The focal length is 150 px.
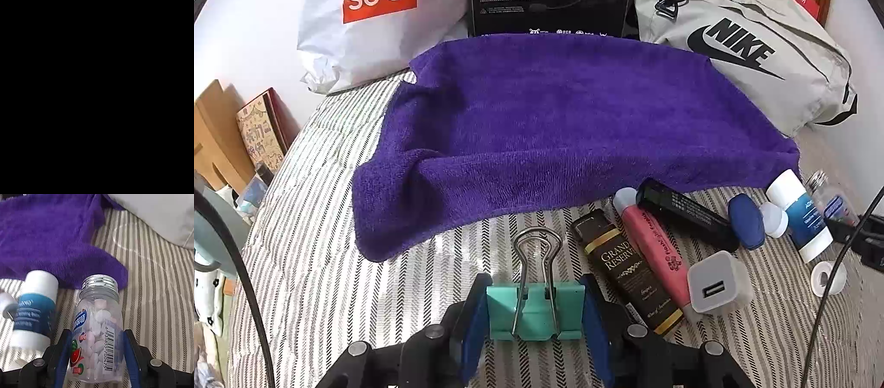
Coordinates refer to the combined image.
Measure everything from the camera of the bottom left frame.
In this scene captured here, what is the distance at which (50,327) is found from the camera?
0.398 ft

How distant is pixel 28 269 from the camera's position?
0.494ft

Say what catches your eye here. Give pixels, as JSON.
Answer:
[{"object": "clear candy bottle", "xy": [97, 337]}]

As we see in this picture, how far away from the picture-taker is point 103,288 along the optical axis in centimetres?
12.4

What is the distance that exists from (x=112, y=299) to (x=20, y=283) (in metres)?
0.124

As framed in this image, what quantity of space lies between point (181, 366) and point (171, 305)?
0.212 ft

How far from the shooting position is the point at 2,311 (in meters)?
0.134

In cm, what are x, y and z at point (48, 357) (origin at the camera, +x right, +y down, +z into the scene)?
(-2.8, 3.8, 7.9)

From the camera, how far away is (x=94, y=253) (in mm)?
145

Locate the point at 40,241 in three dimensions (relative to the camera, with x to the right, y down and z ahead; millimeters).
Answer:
(-86, -75, 213)

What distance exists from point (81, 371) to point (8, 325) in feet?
0.350

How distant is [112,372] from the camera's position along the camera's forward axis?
0.088 meters

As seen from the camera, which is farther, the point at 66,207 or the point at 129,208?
the point at 66,207

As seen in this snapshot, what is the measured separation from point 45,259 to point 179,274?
0.512 ft

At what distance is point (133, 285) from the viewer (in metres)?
0.165

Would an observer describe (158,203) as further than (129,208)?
No

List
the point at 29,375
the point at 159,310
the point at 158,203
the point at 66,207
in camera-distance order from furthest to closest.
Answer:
1. the point at 66,207
2. the point at 158,203
3. the point at 159,310
4. the point at 29,375

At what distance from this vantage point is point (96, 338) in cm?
9.9
